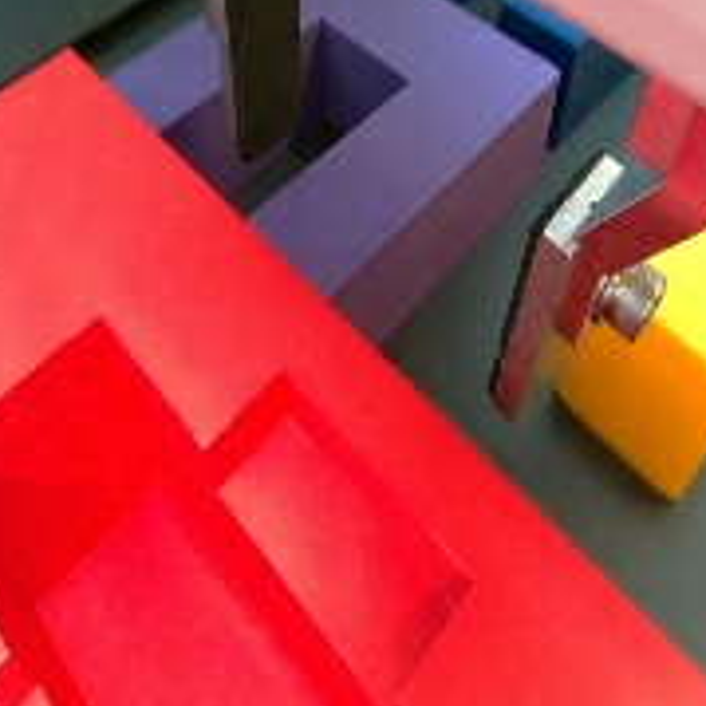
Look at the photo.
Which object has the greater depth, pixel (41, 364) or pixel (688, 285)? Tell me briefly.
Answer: Comparing how far pixel (41, 364) and pixel (688, 285) are from the camera, the farther is pixel (688, 285).
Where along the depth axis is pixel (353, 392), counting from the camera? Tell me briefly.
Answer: Seen from the camera, pixel (353, 392) lies at a depth of 103 mm.
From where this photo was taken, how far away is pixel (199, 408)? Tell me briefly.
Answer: Pixel (199, 408) sits 102 mm from the camera.
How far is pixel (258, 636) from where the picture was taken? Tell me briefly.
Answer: Looking through the camera, pixel (258, 636) is about 130 mm away.
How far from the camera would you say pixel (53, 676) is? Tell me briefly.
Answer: The z-distance from the camera to pixel (53, 676) is 106 mm.
